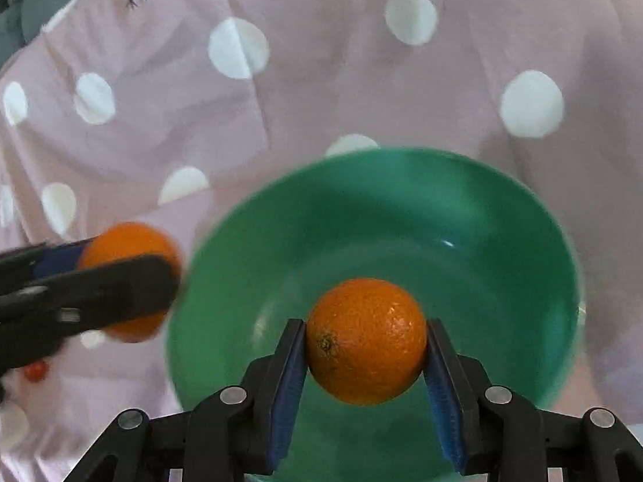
Measured across, the orange fruit at x=365, y=329 comes to 4 cm.
The depth of the pink polka-dot cloth is 32 cm.
